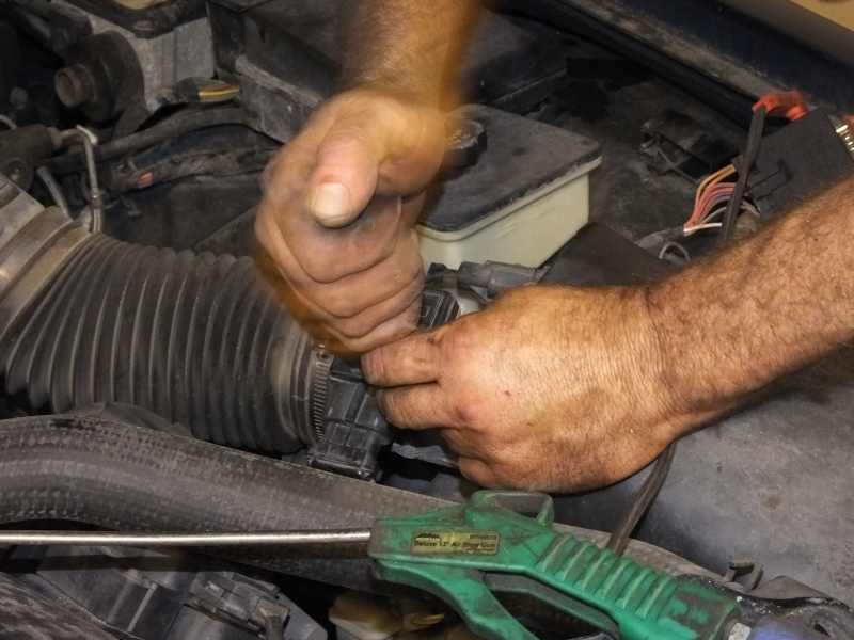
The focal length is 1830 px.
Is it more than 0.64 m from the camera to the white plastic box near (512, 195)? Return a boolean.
true
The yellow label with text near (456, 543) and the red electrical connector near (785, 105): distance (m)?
0.426 m
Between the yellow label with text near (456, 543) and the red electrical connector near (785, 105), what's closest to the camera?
the yellow label with text
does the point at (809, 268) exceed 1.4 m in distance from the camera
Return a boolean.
false
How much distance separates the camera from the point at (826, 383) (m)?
0.973 m
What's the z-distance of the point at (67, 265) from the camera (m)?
1.053 m
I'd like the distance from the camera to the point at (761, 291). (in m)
0.930 m
